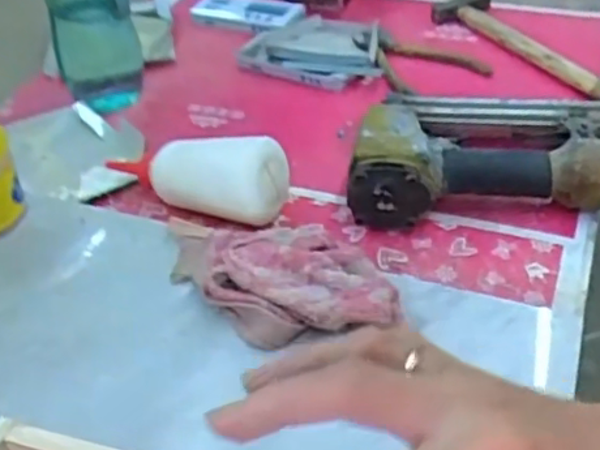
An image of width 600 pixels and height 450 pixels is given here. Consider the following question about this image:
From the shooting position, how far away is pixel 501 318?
18.49 inches

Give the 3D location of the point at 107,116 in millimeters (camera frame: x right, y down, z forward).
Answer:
(-186, -105, 722)

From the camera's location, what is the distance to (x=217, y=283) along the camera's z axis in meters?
0.464

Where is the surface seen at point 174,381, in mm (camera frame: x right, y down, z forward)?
(-75, 93, 441)

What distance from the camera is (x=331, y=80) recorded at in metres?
0.736

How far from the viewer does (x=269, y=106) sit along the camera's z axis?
71.1 centimetres

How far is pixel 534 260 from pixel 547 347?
83 millimetres

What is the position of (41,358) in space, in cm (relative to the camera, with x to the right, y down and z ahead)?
(-15.9, 8.2, 45.8)

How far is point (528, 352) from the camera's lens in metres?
0.451

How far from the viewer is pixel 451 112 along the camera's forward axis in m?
0.623

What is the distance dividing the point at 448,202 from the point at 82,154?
324mm

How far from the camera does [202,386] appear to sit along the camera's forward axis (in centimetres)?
43.5

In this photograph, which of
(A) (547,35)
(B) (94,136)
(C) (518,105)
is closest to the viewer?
(C) (518,105)

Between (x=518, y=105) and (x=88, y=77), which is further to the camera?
(x=88, y=77)

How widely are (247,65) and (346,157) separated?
18.5 centimetres

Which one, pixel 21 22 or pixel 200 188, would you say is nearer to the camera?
pixel 200 188

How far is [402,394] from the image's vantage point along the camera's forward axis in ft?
0.826

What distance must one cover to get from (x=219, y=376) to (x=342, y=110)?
0.338 meters

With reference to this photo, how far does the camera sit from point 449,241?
0.540m

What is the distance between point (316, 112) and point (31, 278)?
0.305 metres

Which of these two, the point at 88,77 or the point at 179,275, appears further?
the point at 88,77

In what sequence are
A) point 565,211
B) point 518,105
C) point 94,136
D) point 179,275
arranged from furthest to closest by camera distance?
point 94,136 → point 518,105 → point 565,211 → point 179,275

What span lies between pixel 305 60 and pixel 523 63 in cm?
22.1
